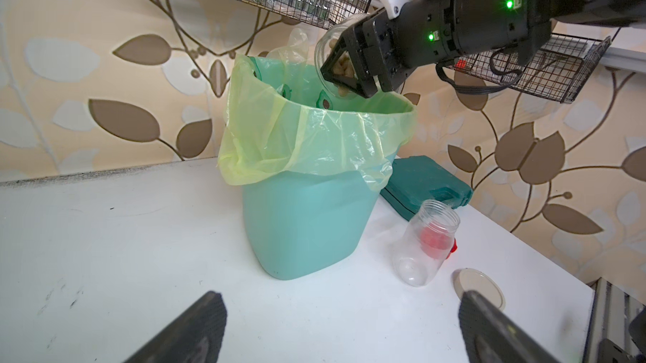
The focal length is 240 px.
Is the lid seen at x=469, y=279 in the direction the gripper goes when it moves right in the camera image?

Yes.

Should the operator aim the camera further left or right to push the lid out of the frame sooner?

Left.

